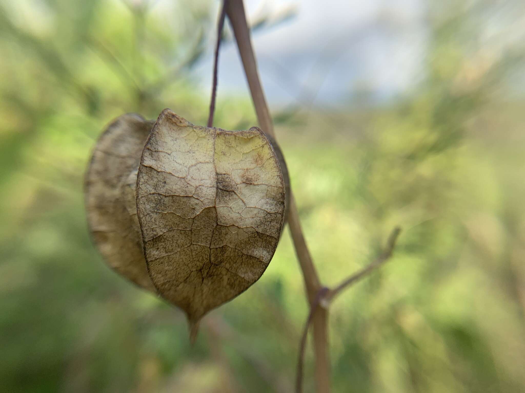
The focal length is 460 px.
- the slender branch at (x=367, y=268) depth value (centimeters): 7.6
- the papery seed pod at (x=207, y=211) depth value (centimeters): 5.8
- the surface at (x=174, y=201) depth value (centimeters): 5.7
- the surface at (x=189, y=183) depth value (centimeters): 5.8
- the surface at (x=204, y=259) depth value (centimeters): 5.9
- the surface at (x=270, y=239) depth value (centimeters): 5.7
